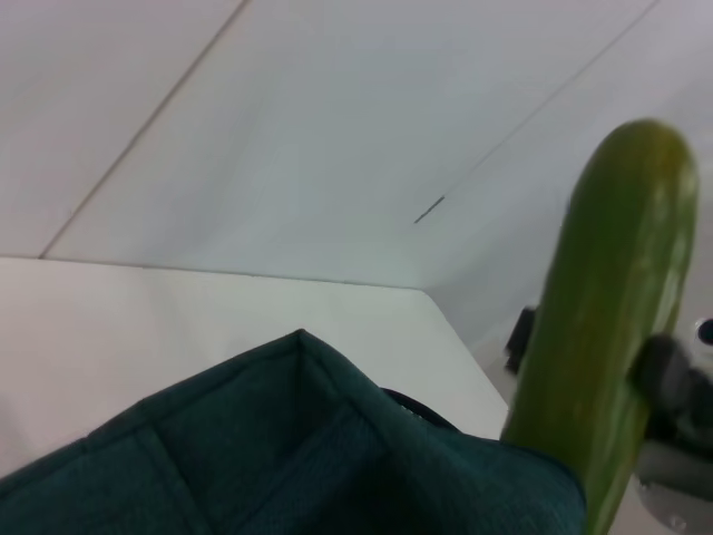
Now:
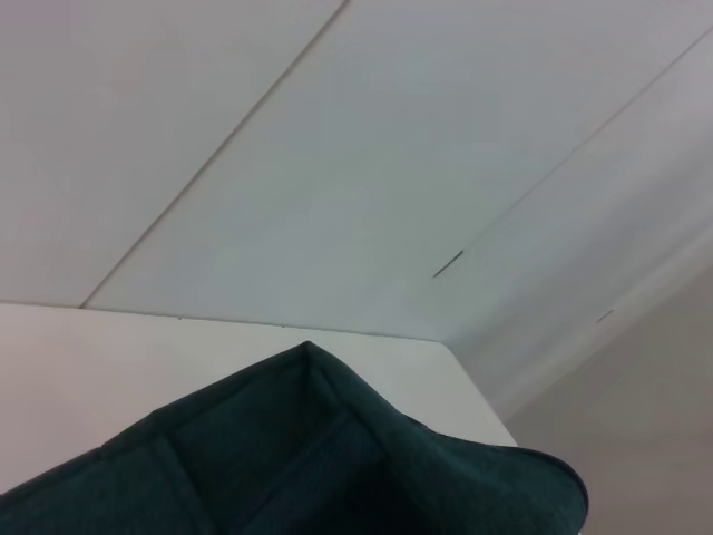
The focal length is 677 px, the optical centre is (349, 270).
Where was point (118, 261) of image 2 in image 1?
[77, 209]
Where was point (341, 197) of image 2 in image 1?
[316, 141]
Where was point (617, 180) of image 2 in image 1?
[604, 123]
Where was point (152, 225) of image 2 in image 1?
[111, 171]
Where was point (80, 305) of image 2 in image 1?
[39, 256]
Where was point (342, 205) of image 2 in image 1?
[317, 150]
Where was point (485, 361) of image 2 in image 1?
[466, 309]
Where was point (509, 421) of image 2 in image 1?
[489, 369]
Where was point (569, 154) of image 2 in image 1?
[555, 96]
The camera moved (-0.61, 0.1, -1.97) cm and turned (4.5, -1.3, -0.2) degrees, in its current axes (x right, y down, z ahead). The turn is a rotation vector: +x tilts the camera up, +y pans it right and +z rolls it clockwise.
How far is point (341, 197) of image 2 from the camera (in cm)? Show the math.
Same point in image 1: (316, 141)
Lens distortion: small
Corrected for the turn = (316, 141) rotated by (-4.5, 1.3, 0.2) degrees = (332, 195)
Parallax in x = 332 - 341 = -9 px, too small to triangulate
Depth by eye ~ 51.0 cm
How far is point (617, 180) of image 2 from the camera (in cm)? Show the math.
Same point in image 1: (604, 123)
Lens distortion: small
Corrected for the turn = (604, 123) rotated by (-4.5, 1.3, 0.2) degrees = (618, 178)
Parallax in y = 178 - 180 = -2 px, too small to triangulate
Depth by eye ~ 78.8 cm
